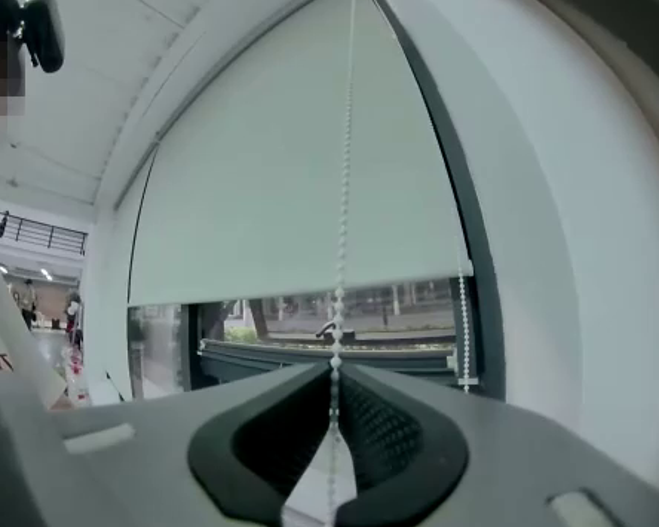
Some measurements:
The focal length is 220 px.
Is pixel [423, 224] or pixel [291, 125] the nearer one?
pixel [423, 224]
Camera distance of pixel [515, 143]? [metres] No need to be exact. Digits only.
0.26
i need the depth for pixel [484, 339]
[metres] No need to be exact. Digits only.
0.28
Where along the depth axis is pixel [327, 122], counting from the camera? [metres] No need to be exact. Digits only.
0.45
